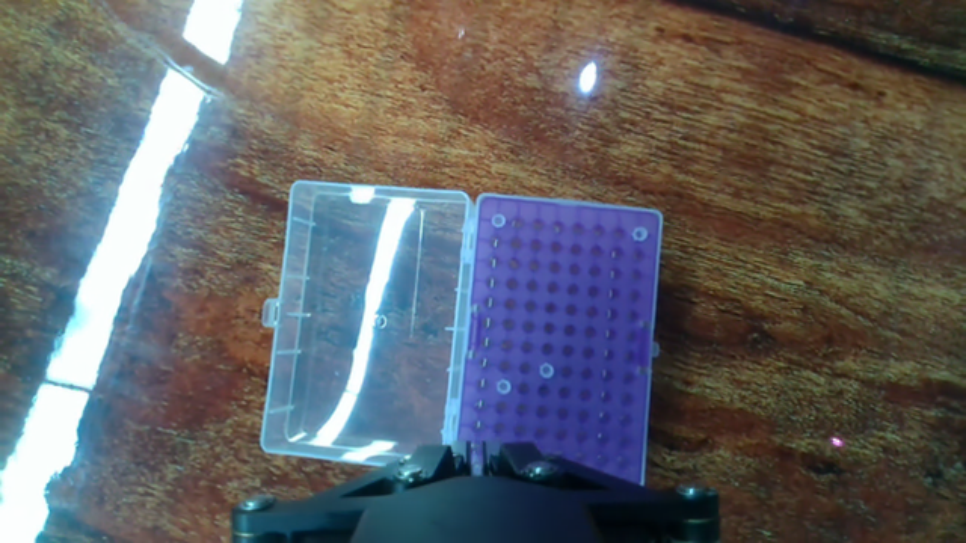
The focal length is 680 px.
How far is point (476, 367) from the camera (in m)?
0.292
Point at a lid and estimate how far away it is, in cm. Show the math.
Location: (359, 315)
Endpoints: (354, 461), (373, 187)
Span in pixels = √((373 − 354)² + (461 − 187)²) = 275 px
True span ≈ 13.4 cm
Distance = focal length × true span ÷ span in pixels = 680 × 13.4 ÷ 275 = 33.1 cm
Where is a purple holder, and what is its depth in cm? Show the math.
Location: (562, 349)
Endpoints: (469, 329), (654, 346)
Span in pixels = √((654 − 469)² + (346 − 329)²) = 186 px
True span ≈ 8.1 cm
Distance = focal length × true span ÷ span in pixels = 680 × 8.1 ÷ 186 = 29.6 cm
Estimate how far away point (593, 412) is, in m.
0.293
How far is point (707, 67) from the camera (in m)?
0.351
